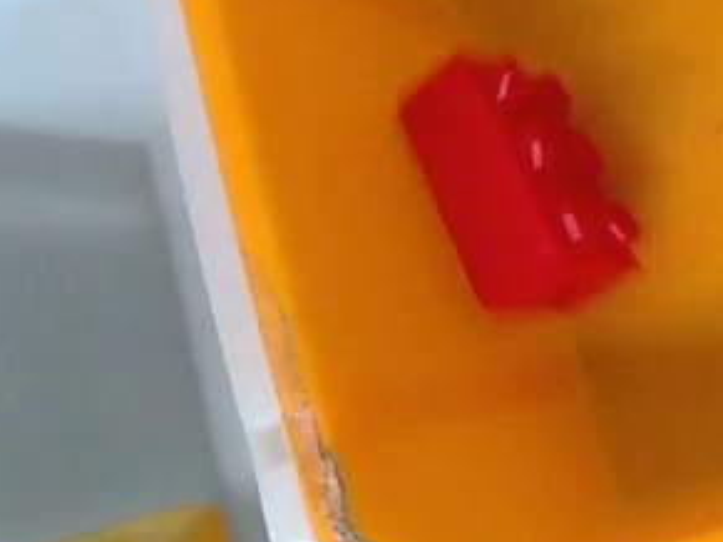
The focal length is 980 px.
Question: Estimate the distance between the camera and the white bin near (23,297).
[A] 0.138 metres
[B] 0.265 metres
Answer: B

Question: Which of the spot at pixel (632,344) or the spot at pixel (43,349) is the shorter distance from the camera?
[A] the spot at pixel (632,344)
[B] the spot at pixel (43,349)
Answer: A

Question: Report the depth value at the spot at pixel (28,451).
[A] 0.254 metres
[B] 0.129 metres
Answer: A

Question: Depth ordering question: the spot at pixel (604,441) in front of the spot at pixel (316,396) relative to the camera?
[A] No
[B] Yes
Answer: A

